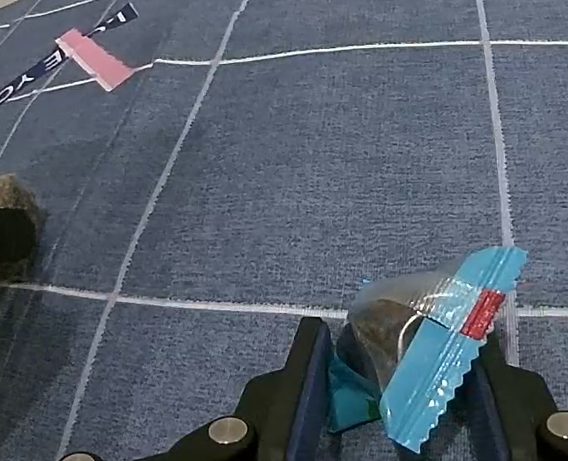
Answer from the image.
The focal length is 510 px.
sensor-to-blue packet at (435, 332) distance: 0.094 metres
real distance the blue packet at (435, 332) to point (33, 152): 0.223 metres
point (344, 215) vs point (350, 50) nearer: point (344, 215)
